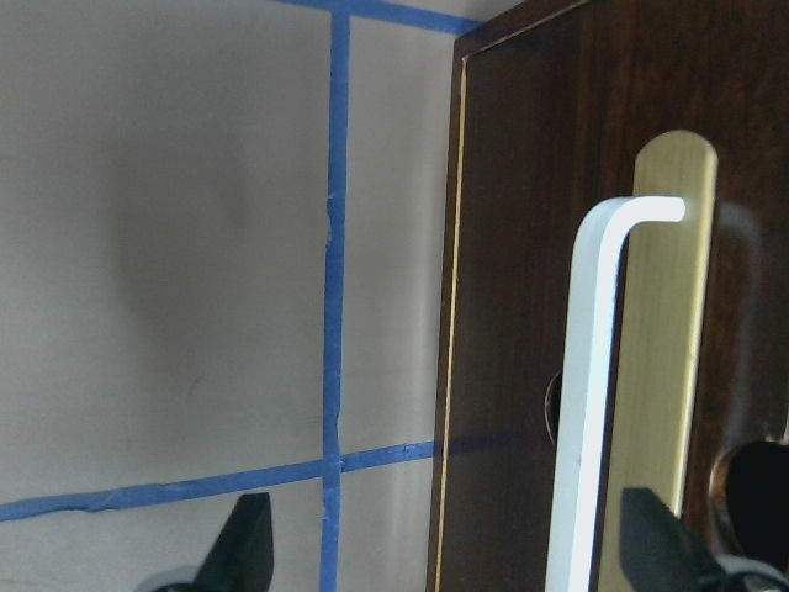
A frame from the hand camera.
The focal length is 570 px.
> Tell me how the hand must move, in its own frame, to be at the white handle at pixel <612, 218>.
Right: 0.050 meters / up: 0.079 meters / forward: 0.017 meters
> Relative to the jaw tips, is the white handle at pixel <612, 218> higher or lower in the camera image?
Higher
